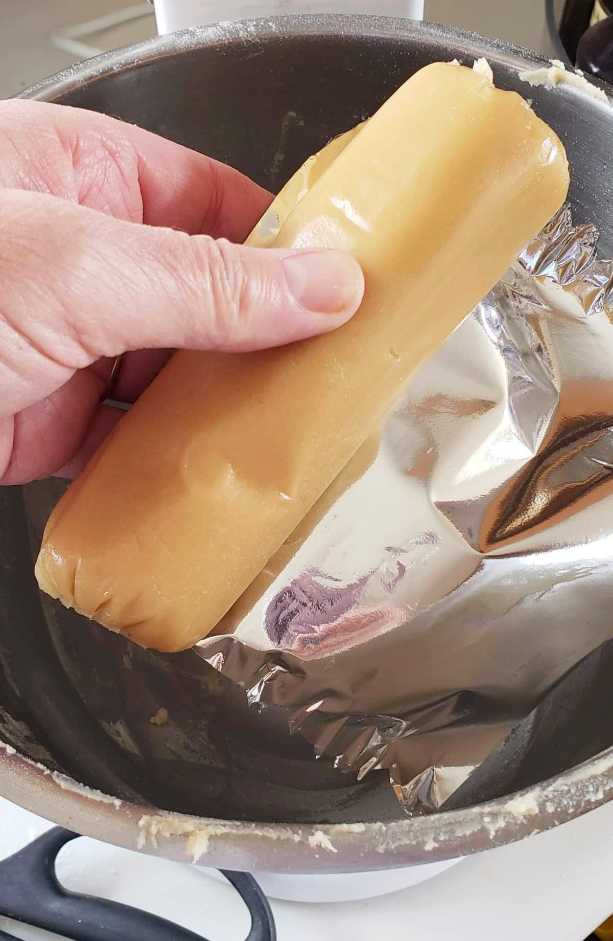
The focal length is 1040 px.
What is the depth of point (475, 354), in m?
0.268
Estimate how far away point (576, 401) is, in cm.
27.4
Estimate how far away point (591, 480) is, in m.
0.271
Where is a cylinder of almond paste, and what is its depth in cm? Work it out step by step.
Pixel: (304, 393)
Endpoints: (97, 618), (520, 101)
Span in the image = sqrt((520 - 97)^2 + (618 - 101)^2) = 668 px
Real span ≈ 14.0 cm
Distance = focal length * real span / span in the image = 1040 * 14.0 / 668 = 21.8 cm
